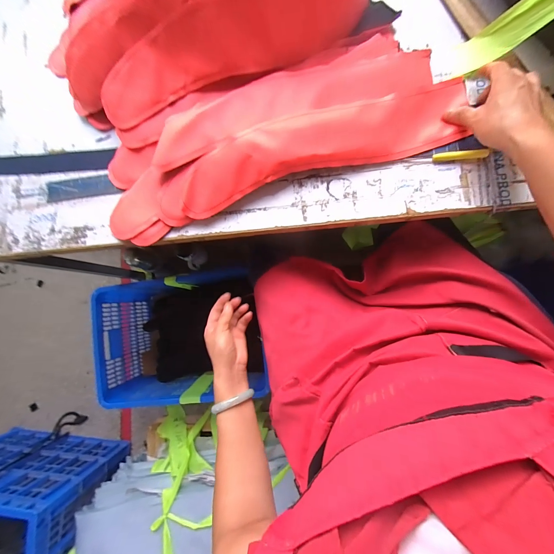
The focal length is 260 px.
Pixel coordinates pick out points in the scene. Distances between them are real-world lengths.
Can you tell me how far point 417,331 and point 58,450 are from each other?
1418 mm

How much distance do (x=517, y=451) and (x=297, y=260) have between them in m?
0.37

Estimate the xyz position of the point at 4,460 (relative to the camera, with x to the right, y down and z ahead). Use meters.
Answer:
(-1.011, 0.680, 0.964)

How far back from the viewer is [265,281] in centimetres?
49.3

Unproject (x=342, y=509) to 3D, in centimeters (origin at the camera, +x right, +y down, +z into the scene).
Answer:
(5.1, 18.2, 20.3)

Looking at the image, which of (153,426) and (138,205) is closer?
(138,205)

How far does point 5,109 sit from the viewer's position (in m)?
0.50

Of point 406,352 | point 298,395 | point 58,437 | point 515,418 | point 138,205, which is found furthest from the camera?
point 58,437

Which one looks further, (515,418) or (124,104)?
(124,104)

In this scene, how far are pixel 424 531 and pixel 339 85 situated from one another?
0.50 m

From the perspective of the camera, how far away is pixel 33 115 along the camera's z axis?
49.3 centimetres

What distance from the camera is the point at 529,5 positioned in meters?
0.34

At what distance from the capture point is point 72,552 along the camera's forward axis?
0.84 metres

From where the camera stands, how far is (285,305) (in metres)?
0.46

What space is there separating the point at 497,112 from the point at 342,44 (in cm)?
24.6

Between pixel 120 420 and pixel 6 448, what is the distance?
398 mm

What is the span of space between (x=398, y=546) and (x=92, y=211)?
1.875 feet

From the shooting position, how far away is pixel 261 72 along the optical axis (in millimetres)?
406

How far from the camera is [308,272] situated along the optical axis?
0.47 meters

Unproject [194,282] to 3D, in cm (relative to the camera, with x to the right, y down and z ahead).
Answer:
(-32.4, 2.1, 102.0)

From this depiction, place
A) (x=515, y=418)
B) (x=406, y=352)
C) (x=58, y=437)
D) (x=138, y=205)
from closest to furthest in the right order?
(x=515, y=418), (x=406, y=352), (x=138, y=205), (x=58, y=437)

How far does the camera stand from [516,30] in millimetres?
351

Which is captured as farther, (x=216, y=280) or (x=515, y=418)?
(x=216, y=280)
